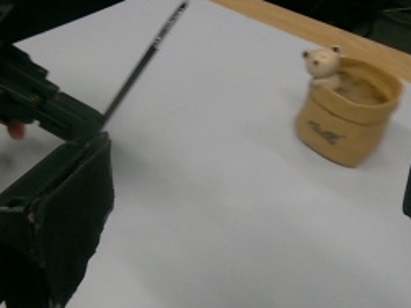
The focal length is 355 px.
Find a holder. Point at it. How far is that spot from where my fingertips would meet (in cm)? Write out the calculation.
Where the fingertips would meet: at (250, 162), depth ≈ 11.2 cm
Holder: at (348, 115), depth ≈ 29.5 cm
Ahead = object depth − fingertip depth = 29.5 − 11.2 = 18.3 cm
Right of the fingertips ≈ 9.6 cm
Down from the fingertips ≈ -2.6 cm
Distance = √(ahead² + right² + down²) = √(18.3² + 9.6² + (-2.6)²) = 20.8 cm
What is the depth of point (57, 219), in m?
0.068
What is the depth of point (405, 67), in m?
0.485
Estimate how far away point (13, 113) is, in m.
0.235
